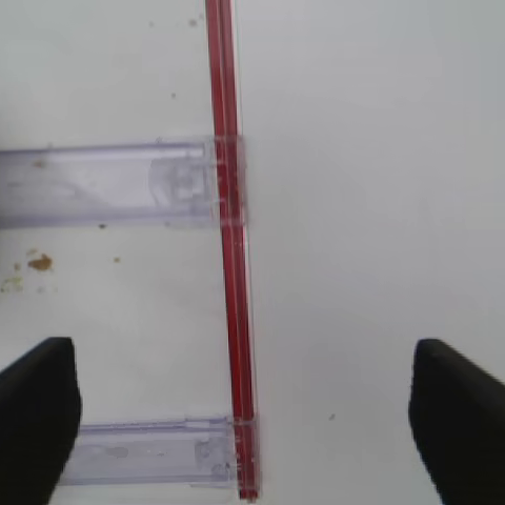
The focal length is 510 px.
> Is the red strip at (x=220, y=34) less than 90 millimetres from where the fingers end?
No
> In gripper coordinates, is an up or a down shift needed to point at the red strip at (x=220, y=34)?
Up
